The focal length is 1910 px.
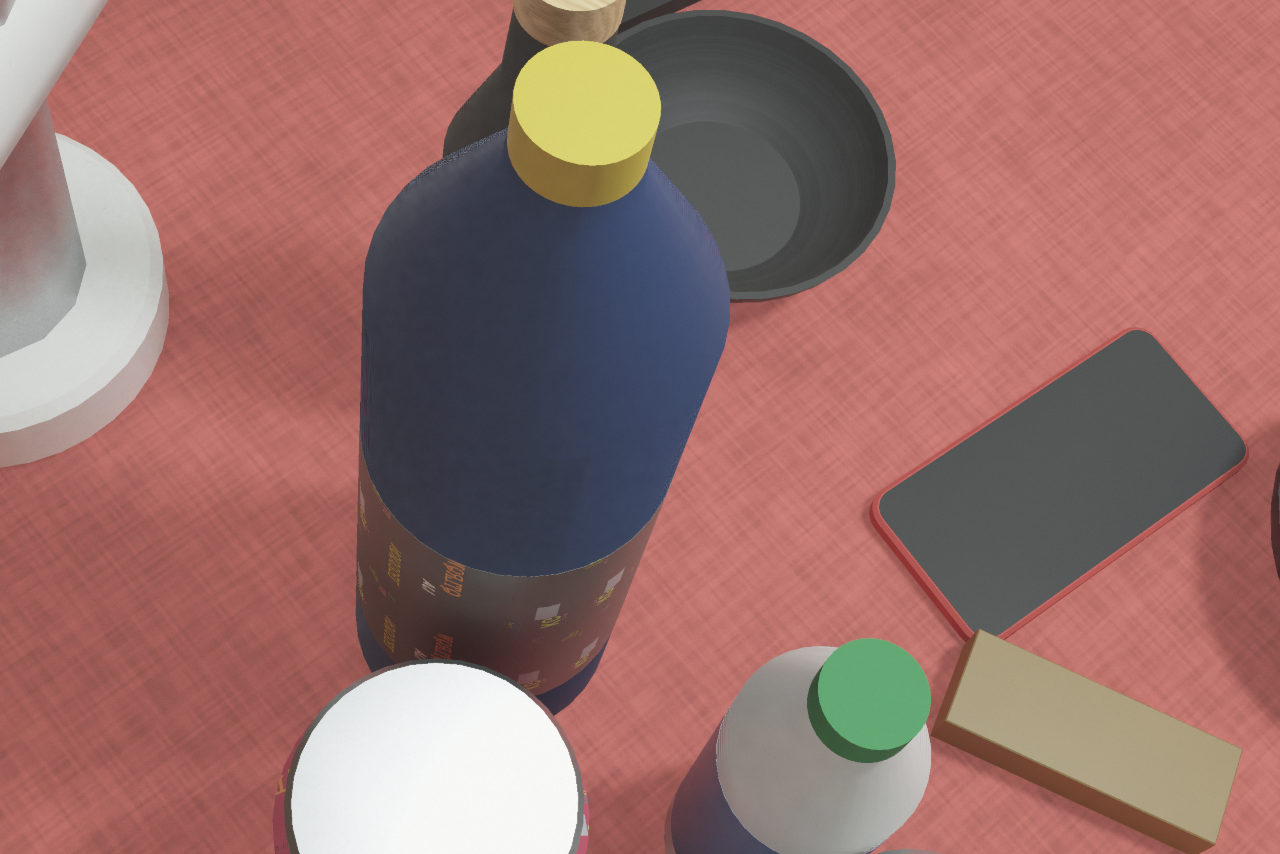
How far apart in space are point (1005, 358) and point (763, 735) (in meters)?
0.264

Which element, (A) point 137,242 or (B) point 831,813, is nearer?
(B) point 831,813

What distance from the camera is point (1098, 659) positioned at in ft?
2.262

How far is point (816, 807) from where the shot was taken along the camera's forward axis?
517 millimetres

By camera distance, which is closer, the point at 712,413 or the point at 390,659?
the point at 390,659

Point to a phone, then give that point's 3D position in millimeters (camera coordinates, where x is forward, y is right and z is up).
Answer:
[1058, 485], at (708, 155, -22)

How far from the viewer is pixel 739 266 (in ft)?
2.404

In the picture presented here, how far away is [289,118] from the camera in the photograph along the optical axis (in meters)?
0.737

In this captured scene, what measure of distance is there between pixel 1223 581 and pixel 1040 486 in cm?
7.7

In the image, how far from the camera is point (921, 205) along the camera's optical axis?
29.97 inches

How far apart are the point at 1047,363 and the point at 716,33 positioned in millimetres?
182

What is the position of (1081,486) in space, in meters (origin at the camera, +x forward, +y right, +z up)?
(0.709, 0.164, -0.022)

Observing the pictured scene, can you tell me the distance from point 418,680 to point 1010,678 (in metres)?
0.233

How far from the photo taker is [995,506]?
0.700 meters

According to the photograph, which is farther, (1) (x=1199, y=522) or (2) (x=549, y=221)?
(1) (x=1199, y=522)

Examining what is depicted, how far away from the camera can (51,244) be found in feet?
2.004

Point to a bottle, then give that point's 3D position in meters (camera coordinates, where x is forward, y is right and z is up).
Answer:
(810, 757), at (0.510, 0.046, -0.088)

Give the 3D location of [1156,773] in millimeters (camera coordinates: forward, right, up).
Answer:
(653, 177, -119)

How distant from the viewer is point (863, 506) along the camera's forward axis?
0.702 metres
